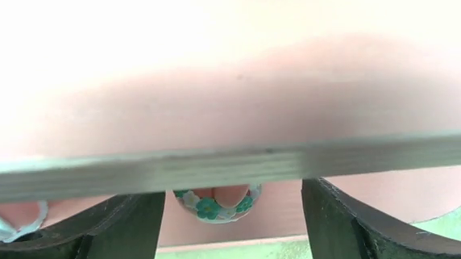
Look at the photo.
The small rounded figurine sideways from the fingers: how far? Report lengths in millimeters. Answer: Left 5 millimetres
